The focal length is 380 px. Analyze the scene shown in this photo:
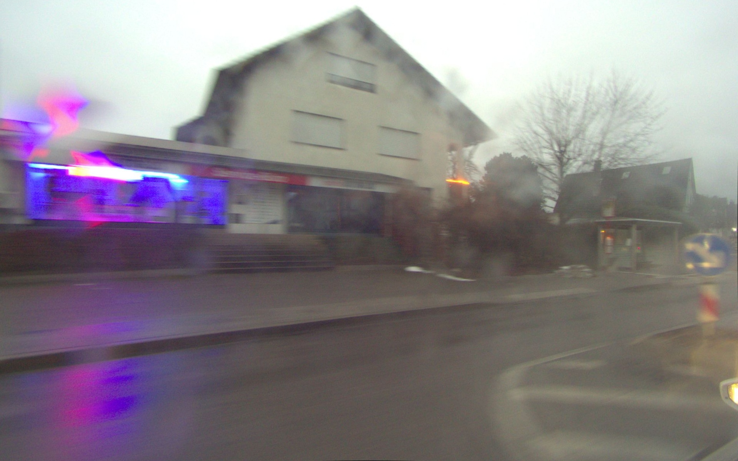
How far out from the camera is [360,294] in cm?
948

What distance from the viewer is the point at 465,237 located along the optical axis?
1597 cm

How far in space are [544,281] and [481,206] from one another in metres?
3.90

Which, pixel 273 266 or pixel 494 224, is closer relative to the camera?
pixel 273 266

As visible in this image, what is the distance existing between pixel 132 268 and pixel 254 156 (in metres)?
6.22

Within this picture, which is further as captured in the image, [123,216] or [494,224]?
[494,224]

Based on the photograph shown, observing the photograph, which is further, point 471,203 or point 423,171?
point 423,171

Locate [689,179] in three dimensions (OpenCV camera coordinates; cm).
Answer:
(3319, -538, 3950)

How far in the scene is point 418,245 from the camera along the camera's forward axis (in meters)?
16.4

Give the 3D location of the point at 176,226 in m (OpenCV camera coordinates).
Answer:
(-6.62, -0.23, 12.80)

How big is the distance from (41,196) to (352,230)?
11061mm

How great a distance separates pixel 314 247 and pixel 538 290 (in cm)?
807

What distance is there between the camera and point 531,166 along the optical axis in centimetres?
2499

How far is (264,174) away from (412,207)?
6221 millimetres

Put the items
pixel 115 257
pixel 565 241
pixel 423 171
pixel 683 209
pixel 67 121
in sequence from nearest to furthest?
pixel 115 257
pixel 67 121
pixel 423 171
pixel 565 241
pixel 683 209

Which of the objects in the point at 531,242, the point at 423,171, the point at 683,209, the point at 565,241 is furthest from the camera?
the point at 683,209

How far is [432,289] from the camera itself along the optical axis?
10.7 meters

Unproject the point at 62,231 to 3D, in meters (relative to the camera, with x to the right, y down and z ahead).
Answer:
(-8.81, -0.05, 10.78)

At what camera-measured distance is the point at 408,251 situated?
53.2 ft

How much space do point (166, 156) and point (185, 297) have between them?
236 inches

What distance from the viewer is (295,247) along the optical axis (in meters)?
14.5

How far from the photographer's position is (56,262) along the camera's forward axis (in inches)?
401

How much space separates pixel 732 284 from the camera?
5114 mm
